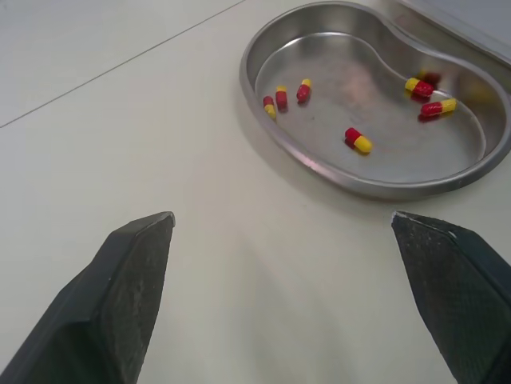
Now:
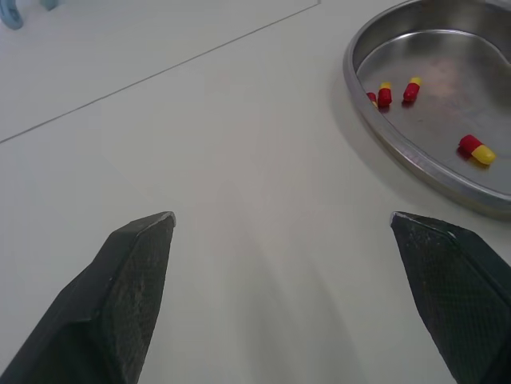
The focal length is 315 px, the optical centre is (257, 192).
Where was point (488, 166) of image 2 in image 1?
[368, 153]
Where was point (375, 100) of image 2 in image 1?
[273, 103]
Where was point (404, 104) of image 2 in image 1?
[299, 104]
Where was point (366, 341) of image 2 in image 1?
[275, 323]
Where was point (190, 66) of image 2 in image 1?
[99, 84]
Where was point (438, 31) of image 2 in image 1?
[321, 34]
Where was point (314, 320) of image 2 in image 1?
[231, 313]
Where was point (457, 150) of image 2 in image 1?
[344, 142]
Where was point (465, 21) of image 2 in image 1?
[342, 23]
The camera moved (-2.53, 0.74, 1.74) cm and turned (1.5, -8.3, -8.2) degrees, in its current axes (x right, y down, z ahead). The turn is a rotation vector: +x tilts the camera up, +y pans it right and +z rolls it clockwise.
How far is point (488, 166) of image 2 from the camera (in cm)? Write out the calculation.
Same point in image 1: (368, 153)
Lens distortion: small
With the camera's turn undone = (368, 153) rotated by (-1.5, 8.3, 8.2) degrees = (426, 180)
Parallax in x = 426 - 488 = -62 px
Pixels from centre = 426 - 257 = 169 px
Depth = (focal length * move right - pixels from centre * move ahead) / parallax = (315 * (-2.53) - 169 * 1.74) / (-62) = (-796.95 - 294.06) / (-62) = -1091.01 / (-62) = 17.6 cm
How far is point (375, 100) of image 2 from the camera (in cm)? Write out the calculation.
Same point in image 1: (273, 103)
Lens distortion: small
With the camera's turn undone = (273, 103) rotated by (-1.5, 8.3, 8.2) degrees = (331, 117)
Parallax in x = 331 - 375 = -44 px
Pixels from centre = 331 - 257 = 74 px
Depth = (focal length * move right - pixels from centre * move ahead) / parallax = (315 * (-2.53) - 74 * 1.74) / (-44) = (-796.95 - 128.76) / (-44) = -925.71 / (-44) = 21.0 cm
